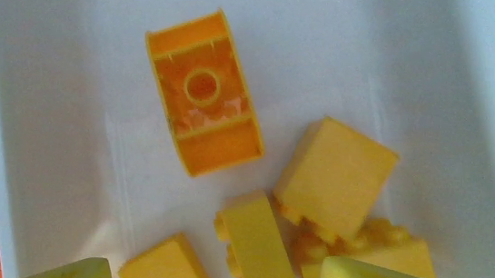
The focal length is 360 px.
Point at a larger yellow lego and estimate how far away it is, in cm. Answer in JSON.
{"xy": [203, 91], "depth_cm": 13.3}
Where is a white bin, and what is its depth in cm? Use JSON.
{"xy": [365, 21], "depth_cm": 16.8}
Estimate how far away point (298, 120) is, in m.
0.171
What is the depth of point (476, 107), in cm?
11.5
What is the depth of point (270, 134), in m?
0.172
